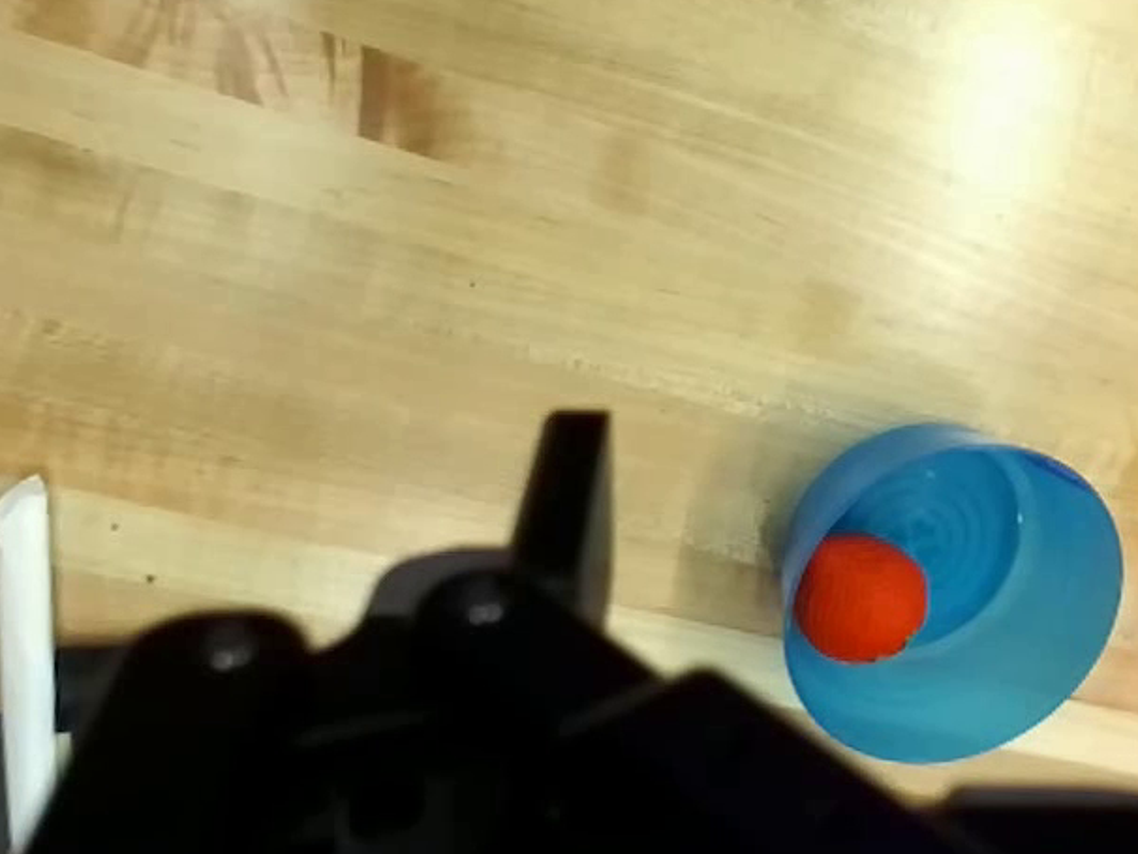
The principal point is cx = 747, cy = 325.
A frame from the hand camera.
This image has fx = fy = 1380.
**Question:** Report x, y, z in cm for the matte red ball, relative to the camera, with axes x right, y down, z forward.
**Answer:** (3.9, 9.0, 44.9)

